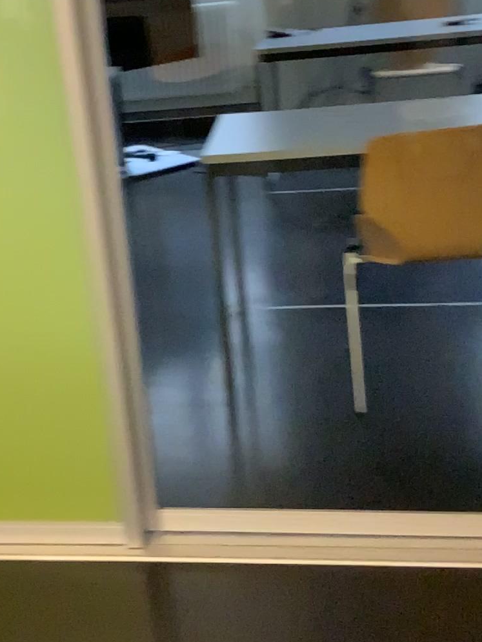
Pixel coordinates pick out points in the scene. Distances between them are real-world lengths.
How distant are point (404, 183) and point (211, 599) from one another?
3.97ft

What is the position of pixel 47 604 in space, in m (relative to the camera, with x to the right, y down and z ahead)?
(-0.43, 0.62, 2.27)

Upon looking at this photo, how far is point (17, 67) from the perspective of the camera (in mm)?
2049

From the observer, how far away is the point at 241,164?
308 cm

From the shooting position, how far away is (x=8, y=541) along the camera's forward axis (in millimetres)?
2451

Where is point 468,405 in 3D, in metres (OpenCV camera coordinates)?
(0.64, 0.24, 2.98)

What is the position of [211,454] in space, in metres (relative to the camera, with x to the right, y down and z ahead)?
(-0.08, 0.36, 2.81)

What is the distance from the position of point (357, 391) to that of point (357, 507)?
670 mm

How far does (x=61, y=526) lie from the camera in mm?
2449

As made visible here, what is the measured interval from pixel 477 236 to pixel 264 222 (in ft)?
6.29

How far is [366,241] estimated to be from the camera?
9.49 feet

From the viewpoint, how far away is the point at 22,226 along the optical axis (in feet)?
7.14

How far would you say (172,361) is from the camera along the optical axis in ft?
11.2

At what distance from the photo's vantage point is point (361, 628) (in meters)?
2.15

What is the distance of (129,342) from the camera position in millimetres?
2300
